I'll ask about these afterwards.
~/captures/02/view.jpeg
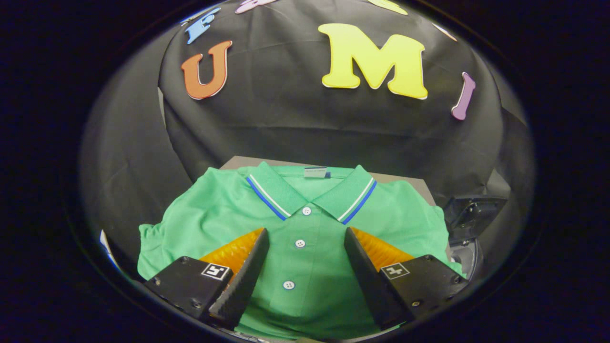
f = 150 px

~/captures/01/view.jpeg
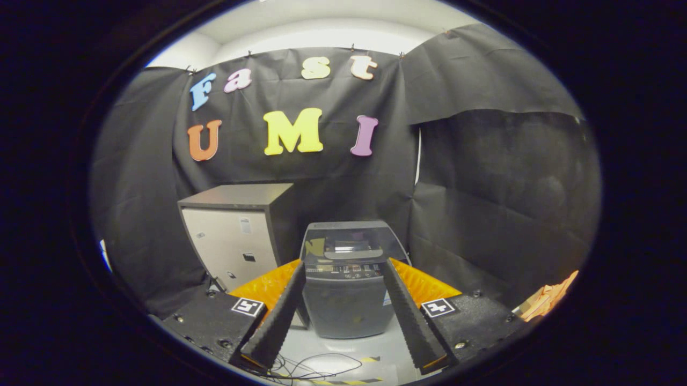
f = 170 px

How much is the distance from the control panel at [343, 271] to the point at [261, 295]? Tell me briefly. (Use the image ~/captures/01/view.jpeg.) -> I get 44.8 cm.
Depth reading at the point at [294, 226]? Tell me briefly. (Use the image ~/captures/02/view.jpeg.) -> Maybe 15.7 cm.
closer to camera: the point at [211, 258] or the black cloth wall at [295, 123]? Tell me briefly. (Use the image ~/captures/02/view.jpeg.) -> The point at [211, 258], it seems.
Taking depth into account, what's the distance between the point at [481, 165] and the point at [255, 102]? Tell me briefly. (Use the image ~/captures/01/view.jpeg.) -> Just about 131.5 cm.
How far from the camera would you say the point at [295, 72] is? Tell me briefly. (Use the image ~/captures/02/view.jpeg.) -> The camera is 38.2 cm from the point at [295, 72].
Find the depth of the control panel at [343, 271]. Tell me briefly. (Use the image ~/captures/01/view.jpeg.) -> Its depth is about 48.5 cm.
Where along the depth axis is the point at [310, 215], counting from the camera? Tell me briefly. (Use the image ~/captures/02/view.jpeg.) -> The depth is 17.0 cm.
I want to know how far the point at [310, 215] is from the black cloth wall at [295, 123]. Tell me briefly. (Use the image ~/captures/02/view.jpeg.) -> 43.9 cm or so.
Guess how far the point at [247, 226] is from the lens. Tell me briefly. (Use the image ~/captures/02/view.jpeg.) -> The point at [247, 226] sits about 15.4 cm away.
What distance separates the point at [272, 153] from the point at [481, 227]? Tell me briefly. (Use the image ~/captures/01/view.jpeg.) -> It comes to 120.9 cm.
